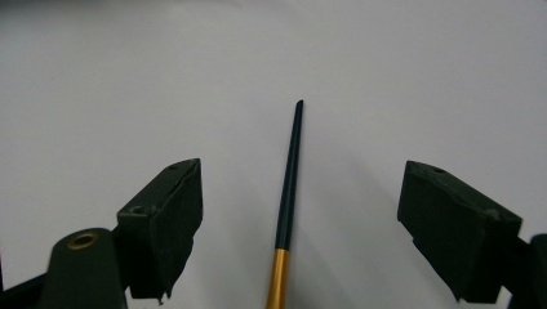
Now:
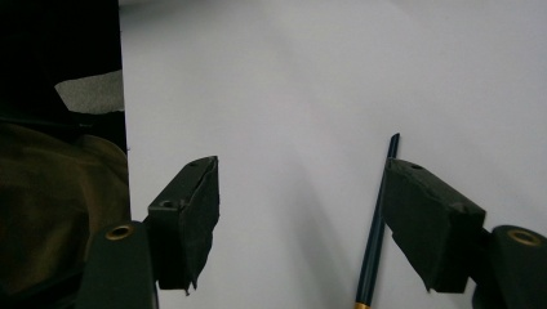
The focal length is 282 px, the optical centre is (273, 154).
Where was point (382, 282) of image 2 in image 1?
[298, 229]
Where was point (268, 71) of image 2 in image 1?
[173, 51]
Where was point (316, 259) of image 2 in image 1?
[233, 219]
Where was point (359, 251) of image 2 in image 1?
[275, 205]
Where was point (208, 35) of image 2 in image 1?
[101, 17]
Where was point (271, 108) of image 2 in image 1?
[178, 85]
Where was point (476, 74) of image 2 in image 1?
[360, 53]
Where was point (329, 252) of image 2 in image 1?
[246, 211]
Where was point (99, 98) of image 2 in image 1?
out of view
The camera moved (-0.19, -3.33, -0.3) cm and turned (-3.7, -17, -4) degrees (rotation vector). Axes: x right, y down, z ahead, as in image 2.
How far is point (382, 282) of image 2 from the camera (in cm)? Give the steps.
Match in image 1: (298, 229)
Lens distortion: small
Corrected for the turn = (298, 229) rotated by (3.7, 17, 4) degrees = (381, 219)
Shift in y = 219 − 282 = -63 px
Pixels from centre = 219 − 154 = 65 px
Depth = (focal length × move down − pixels from centre × move ahead) / shift = (282 × (-3.33) − 65 × (-0.3)) / (-63) = (-939.06 − (-19.5)) / (-63) = -919.56 / (-63) = 14.6 cm
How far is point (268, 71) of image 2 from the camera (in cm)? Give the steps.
Match in image 1: (173, 51)
Lens distortion: small
Corrected for the turn = (173, 51) rotated by (3.7, 17, 4) degrees = (267, 32)
Shift in y = 32 − 71 = -39 px
Pixels from centre = 32 − 154 = -122 px
Depth = (focal length × move down − pixels from centre × move ahead) / shift = (282 × (-3.33) − (-122) × (-0.3)) / (-39) = (-939.06 − 36.6) / (-39) = -975.66 / (-39) = 25.0 cm
